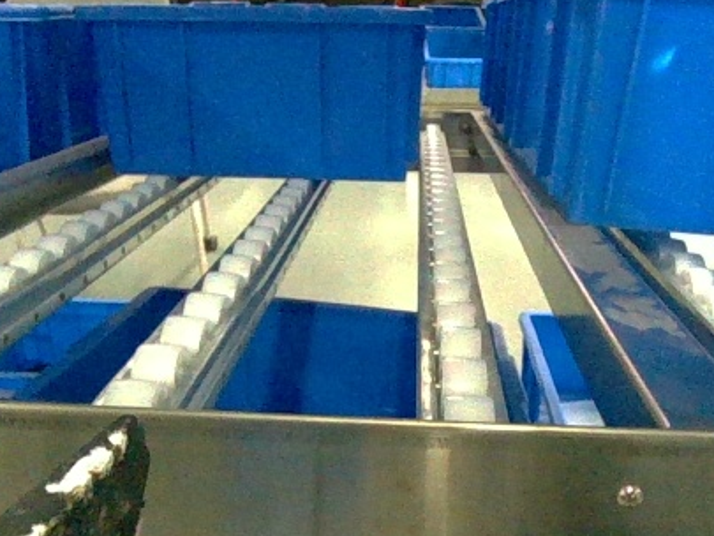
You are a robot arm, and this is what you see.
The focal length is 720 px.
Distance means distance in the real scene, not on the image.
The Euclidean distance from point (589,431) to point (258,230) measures 39 cm.
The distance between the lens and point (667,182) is 47 cm.
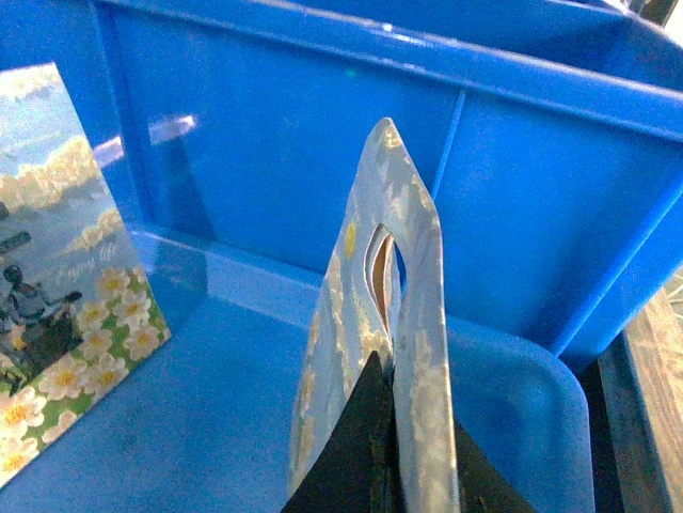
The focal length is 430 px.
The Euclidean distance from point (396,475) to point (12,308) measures 19 cm.
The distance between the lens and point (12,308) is 18 cm.
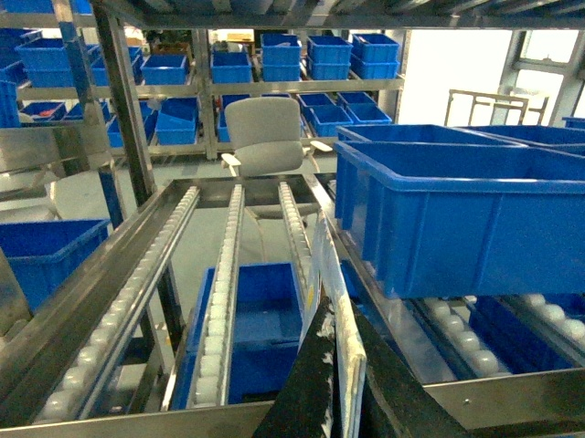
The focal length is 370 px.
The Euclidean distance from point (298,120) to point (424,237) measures 153 cm.
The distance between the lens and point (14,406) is 39 cm.
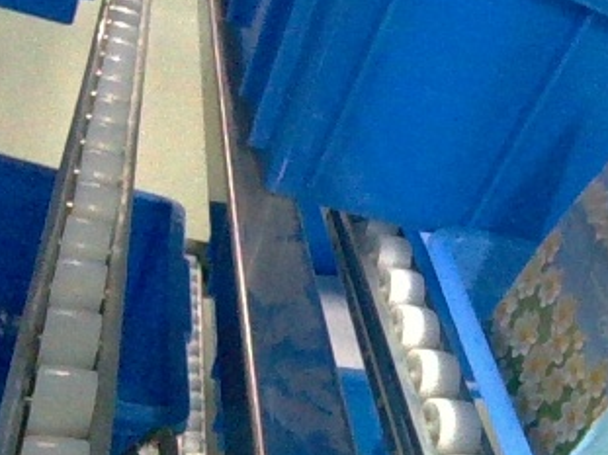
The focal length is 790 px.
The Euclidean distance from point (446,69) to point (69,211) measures 21 cm.
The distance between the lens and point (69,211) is 45 cm.
